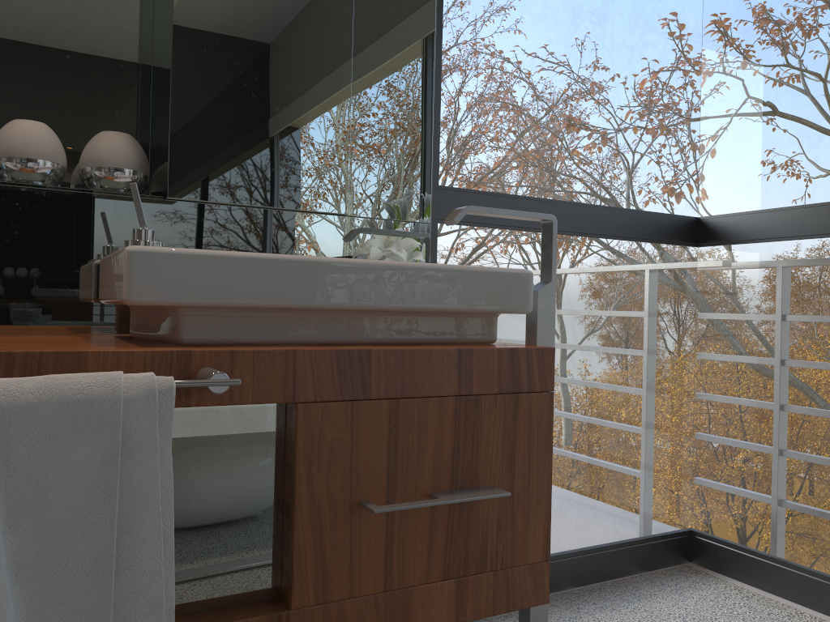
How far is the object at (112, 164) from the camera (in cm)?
149.0
